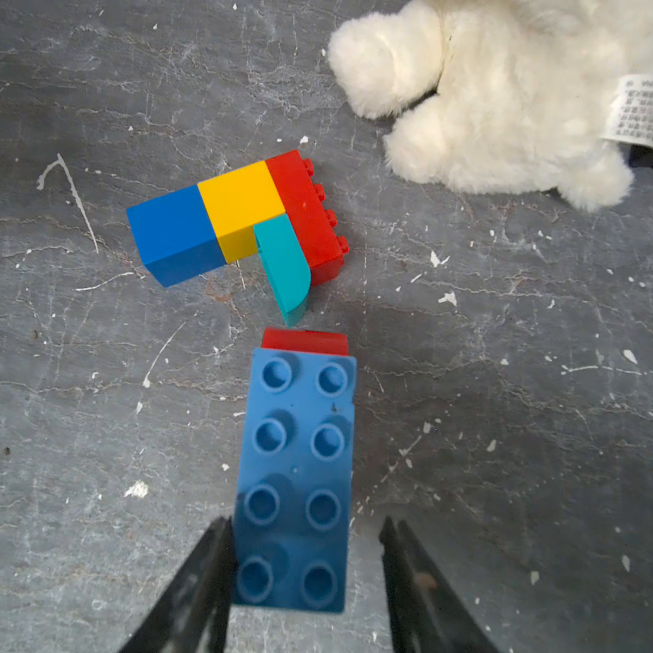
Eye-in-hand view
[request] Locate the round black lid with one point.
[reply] Not found.
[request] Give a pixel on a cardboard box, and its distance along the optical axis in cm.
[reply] Not in the image.
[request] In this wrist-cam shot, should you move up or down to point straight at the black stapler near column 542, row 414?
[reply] Not in this picture.
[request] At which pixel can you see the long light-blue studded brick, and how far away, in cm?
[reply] column 296, row 481, 9 cm
